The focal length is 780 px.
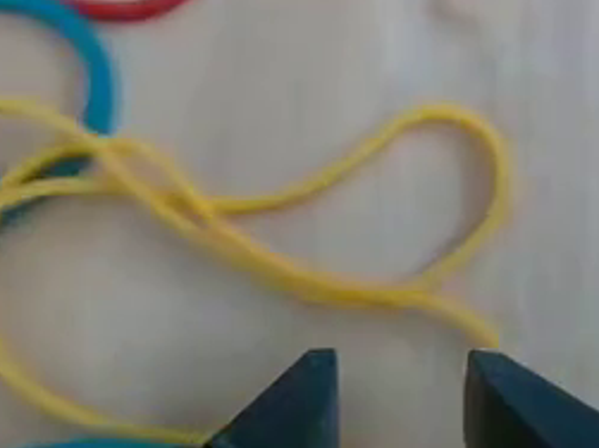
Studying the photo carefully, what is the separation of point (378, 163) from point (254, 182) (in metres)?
0.020

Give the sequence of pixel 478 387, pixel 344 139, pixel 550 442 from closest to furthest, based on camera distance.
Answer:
pixel 550 442, pixel 478 387, pixel 344 139

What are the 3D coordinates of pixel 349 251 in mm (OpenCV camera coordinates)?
(8, 4, 121)

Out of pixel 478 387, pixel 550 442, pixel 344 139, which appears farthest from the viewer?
pixel 344 139

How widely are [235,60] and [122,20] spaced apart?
19mm

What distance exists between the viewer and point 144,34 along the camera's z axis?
0.128 meters

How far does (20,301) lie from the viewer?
11.8cm

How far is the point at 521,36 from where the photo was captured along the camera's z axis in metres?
0.130

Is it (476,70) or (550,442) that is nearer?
(550,442)

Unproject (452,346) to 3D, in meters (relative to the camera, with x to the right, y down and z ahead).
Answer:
(0.024, 0.019, 0.118)

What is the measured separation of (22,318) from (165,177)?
3.0cm

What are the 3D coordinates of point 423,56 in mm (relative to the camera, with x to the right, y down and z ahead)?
(21, -28, 129)

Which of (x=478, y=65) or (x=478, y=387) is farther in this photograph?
(x=478, y=65)

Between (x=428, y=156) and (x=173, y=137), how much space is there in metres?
0.041

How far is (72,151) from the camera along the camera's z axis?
120 mm

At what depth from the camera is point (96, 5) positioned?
0.127m

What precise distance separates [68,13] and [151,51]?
14 mm

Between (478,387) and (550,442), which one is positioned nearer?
(550,442)

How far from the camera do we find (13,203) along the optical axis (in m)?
0.121

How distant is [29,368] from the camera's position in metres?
0.116

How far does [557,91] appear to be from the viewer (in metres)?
0.128

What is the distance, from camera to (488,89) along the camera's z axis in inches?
5.03
